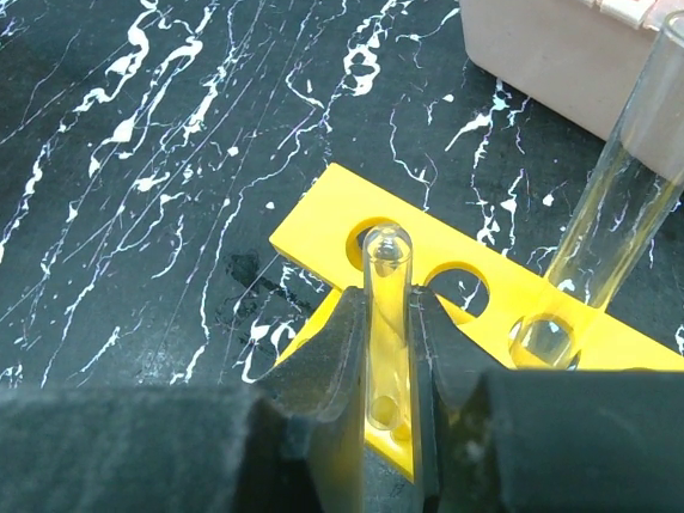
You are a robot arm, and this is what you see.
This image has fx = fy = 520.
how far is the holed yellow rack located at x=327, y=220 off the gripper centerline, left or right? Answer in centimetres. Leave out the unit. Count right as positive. -1.7
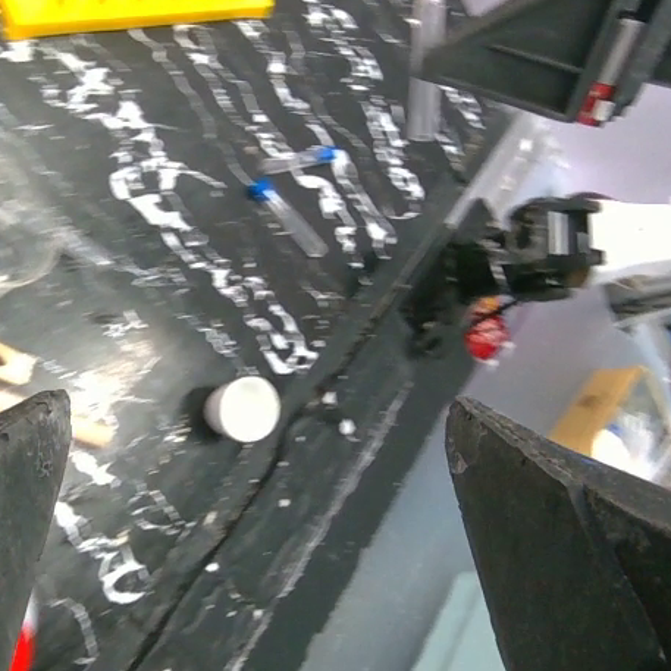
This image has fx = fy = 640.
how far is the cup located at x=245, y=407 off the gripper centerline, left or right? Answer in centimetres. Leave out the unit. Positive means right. -1.1
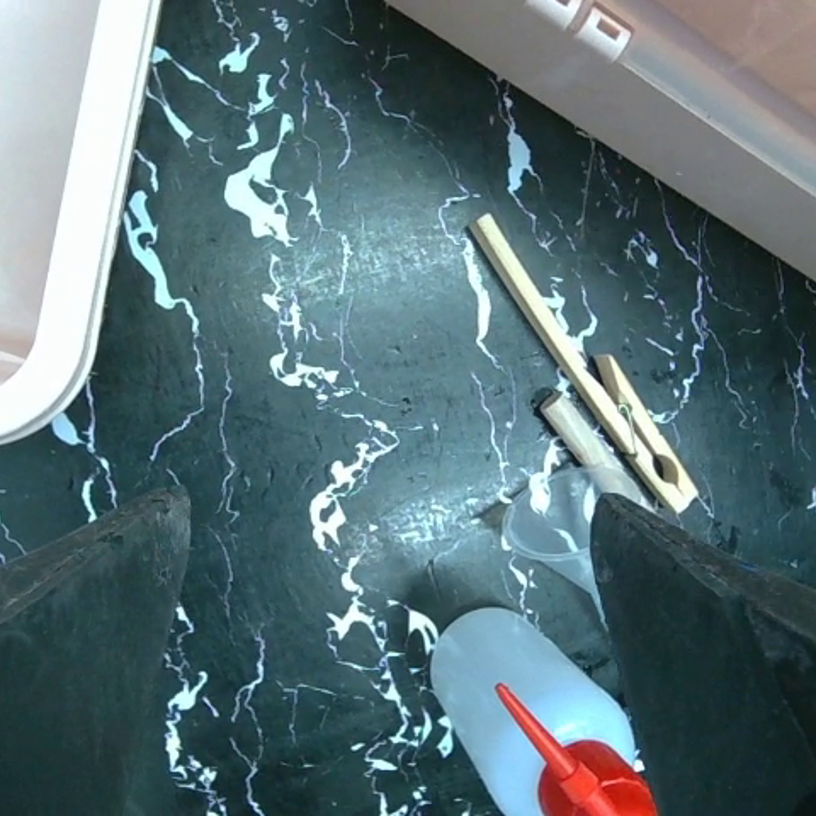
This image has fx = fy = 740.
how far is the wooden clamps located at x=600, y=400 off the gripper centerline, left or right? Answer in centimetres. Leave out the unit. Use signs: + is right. 10.1
